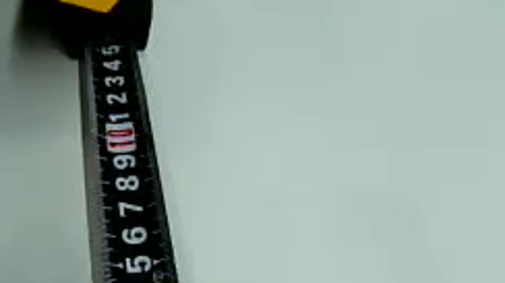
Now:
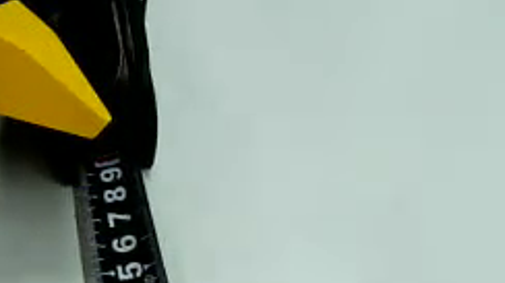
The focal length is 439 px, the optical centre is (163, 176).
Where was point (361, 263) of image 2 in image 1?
[327, 140]
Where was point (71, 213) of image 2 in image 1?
[74, 84]
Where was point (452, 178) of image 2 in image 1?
[417, 88]
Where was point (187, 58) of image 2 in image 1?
out of view
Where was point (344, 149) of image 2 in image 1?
[318, 52]
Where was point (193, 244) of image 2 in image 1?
[178, 111]
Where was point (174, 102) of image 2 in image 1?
[172, 6]
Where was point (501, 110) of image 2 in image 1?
[472, 44]
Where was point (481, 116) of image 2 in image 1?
[451, 46]
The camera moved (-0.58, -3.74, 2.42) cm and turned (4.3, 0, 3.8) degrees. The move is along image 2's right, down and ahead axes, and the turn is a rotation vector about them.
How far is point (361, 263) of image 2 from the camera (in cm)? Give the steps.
Match in image 1: (327, 140)
Lens distortion: too large to triangulate
Depth ~ 14.4 cm
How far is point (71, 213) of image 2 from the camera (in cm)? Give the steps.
Match in image 1: (74, 84)
Lens distortion: small
Corrected for the turn = (74, 84) rotated by (-4.3, 0, -3.8) degrees = (70, 124)
Disparity in y = 124 - 213 = -89 px
Pixels from centre = 124 - 176 = -52 px
Depth = (focal length * move down - pixels from centre * move ahead) / disparity = (439 * (-3.74) - (-52) * 2.42) / (-89) = (-1641.86 - (-125.84)) / (-89) = -1516.02 / (-89) = 17.0 cm
